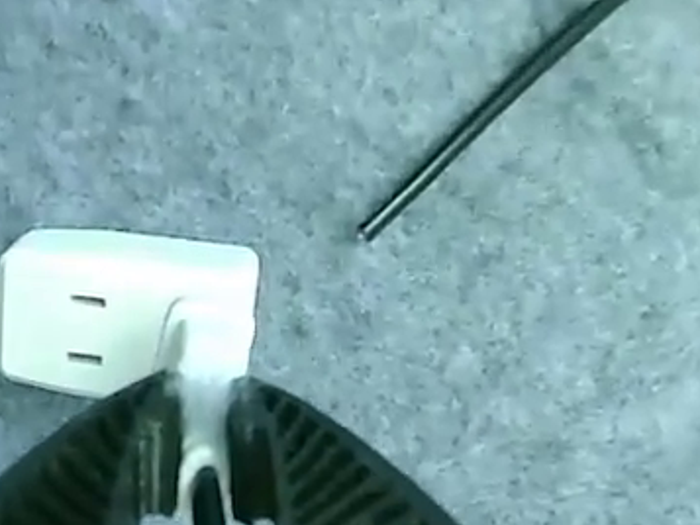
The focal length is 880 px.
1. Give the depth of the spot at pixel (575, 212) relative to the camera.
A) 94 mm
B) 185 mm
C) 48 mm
B
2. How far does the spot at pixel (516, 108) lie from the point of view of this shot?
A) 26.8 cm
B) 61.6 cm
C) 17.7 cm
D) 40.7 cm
C
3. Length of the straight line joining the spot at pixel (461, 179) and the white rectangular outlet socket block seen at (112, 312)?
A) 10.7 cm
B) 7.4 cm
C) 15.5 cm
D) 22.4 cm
B
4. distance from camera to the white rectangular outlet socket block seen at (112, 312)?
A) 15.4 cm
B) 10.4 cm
A
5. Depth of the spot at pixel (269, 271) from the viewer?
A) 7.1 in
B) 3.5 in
A
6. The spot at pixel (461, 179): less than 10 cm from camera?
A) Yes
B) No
B
